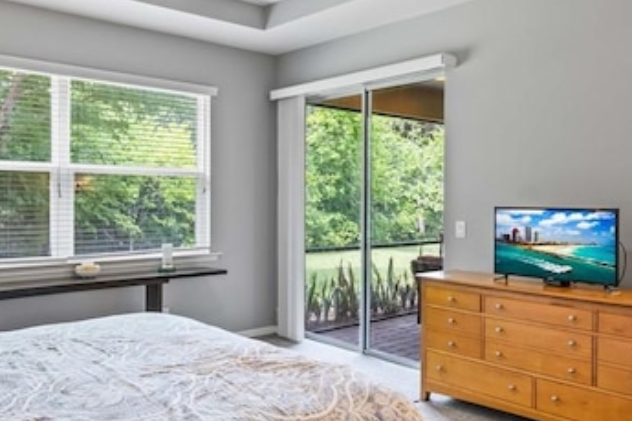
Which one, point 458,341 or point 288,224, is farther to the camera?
point 288,224

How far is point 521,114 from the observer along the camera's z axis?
389cm

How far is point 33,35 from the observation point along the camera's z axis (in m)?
4.04

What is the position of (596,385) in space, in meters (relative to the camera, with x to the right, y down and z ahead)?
(1.40, 0.88, 3.05)

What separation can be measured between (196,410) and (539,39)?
10.4 feet

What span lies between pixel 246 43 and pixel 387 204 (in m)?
1.83

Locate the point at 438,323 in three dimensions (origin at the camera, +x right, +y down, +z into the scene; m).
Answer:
(0.76, 0.70, 3.73)

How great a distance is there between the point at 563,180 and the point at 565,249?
1.90 feet

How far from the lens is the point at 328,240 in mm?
5228

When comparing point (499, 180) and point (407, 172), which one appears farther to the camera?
point (407, 172)

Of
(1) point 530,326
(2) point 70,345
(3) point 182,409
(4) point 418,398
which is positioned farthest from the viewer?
(4) point 418,398

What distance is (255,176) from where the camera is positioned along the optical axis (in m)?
5.37

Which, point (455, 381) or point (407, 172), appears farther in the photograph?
point (407, 172)

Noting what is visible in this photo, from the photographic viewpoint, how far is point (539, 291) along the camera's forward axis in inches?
129

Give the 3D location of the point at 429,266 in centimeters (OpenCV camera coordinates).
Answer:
(87, 43, 464)

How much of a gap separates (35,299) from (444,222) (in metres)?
2.94

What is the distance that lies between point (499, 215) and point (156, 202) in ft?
8.70

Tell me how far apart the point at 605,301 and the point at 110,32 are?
149 inches

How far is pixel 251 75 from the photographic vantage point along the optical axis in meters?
5.34

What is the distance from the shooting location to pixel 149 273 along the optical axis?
14.8 feet

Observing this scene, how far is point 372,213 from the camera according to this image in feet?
16.2

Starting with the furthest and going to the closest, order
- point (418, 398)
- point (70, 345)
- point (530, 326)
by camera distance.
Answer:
point (418, 398), point (530, 326), point (70, 345)

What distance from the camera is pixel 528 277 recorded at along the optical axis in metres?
3.51
